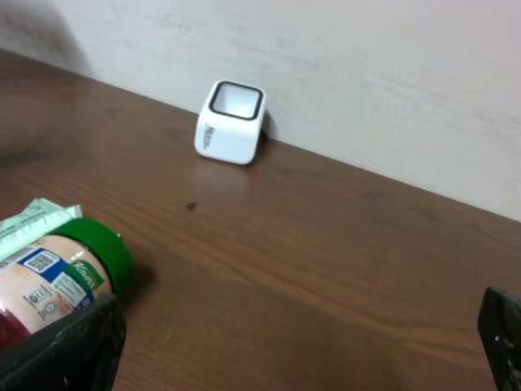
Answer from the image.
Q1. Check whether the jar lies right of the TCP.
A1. No

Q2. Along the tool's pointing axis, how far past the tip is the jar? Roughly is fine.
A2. 0.10m

